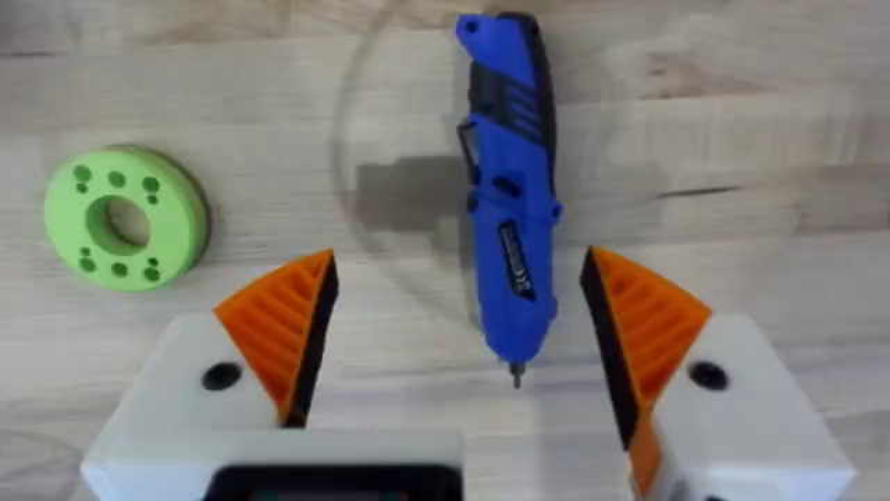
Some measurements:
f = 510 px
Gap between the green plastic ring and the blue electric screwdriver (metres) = 0.160
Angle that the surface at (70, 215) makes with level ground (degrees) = 2
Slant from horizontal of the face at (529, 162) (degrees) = 11
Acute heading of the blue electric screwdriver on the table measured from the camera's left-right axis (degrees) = 84
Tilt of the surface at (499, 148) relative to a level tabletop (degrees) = 16
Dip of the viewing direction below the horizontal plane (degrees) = 70
